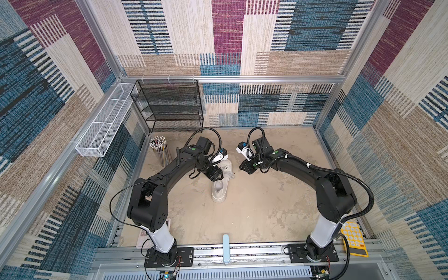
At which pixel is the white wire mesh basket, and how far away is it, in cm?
(98, 137), 72.9 cm
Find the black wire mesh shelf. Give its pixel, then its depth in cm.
(164, 104), 110.5 cm
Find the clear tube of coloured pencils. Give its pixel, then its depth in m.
(159, 144), 0.905 m
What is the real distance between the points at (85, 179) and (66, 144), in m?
0.168
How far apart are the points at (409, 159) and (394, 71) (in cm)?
33.7
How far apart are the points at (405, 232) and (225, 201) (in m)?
0.718
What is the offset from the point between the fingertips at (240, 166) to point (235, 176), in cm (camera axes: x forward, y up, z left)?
7.7, -6.1, 2.2
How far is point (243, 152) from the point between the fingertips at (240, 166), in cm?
10.8
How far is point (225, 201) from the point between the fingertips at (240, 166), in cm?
19.1
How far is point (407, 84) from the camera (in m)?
0.638
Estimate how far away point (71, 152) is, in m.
0.617
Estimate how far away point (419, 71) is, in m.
0.594
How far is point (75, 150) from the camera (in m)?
0.632
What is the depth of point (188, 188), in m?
0.954
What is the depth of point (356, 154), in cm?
90.3
